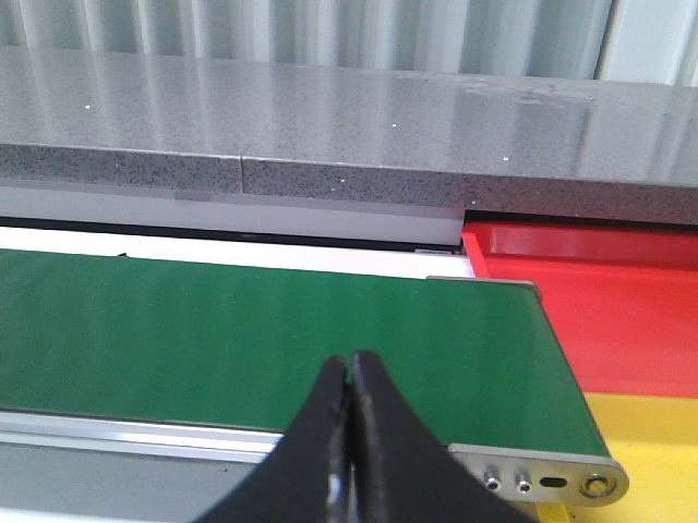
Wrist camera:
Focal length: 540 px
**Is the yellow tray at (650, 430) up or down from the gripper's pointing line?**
down

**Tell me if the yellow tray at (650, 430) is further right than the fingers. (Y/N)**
Y

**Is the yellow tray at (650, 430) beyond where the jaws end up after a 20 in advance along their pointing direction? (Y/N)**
N

